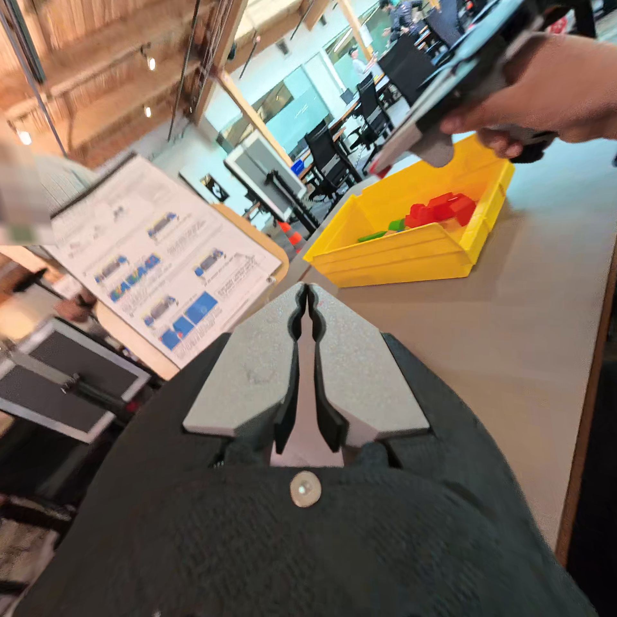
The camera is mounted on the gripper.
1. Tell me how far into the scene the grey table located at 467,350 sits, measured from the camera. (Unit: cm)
28.0
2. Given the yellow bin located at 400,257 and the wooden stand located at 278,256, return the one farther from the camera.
wooden stand
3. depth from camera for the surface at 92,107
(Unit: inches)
162.6
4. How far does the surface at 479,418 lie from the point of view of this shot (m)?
0.232
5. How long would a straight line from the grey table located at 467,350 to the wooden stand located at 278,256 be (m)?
0.390
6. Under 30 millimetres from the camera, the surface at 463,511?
No.
